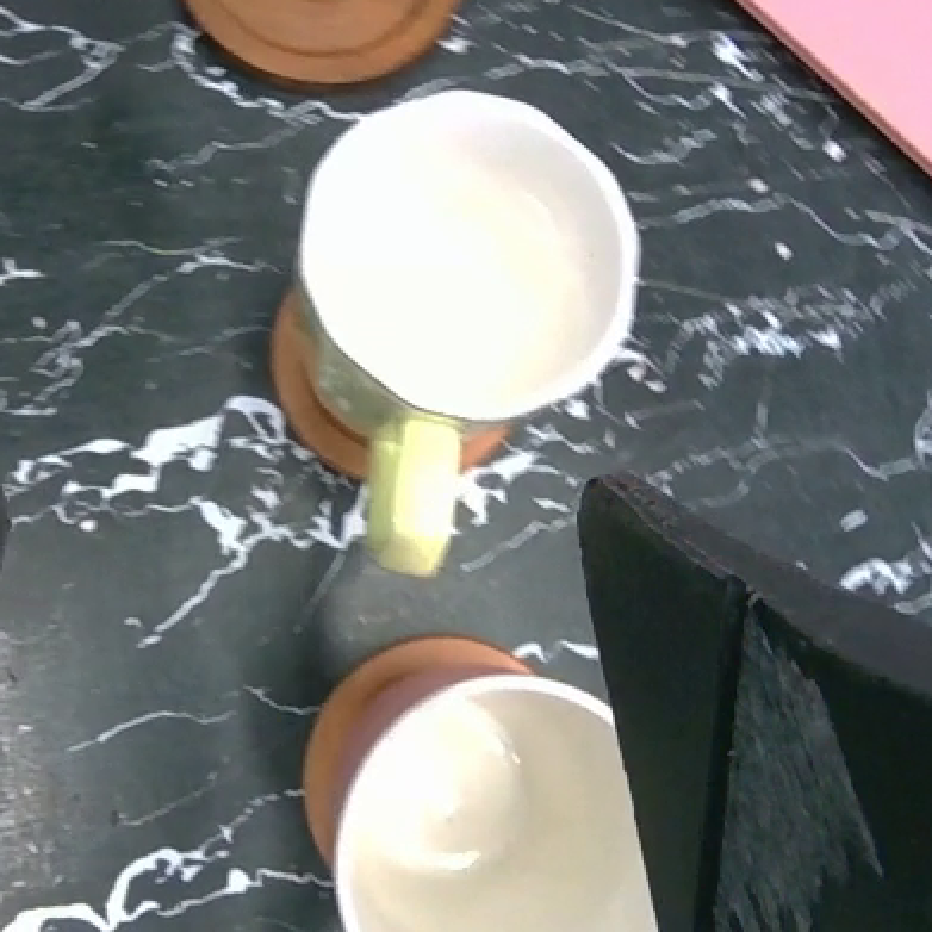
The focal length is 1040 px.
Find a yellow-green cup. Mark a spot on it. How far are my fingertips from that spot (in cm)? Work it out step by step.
Where the fingertips would meet: pixel (285, 493), depth ≈ 14.9 cm
Yellow-green cup: pixel (468, 258), depth ≈ 25.8 cm
Forward = object depth - fingertip depth = 25.8 - 14.9 = 10.9 cm
Right of the fingertips ≈ 4.0 cm
Down from the fingertips ≈ -4.6 cm
Total distance = √(forward² + right² + down²) = √(10.9² + 4.0² + (-4.6)²) = 12.5 cm
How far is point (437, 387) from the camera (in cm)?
24.3
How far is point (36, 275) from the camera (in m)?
0.36
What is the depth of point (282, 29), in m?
0.38
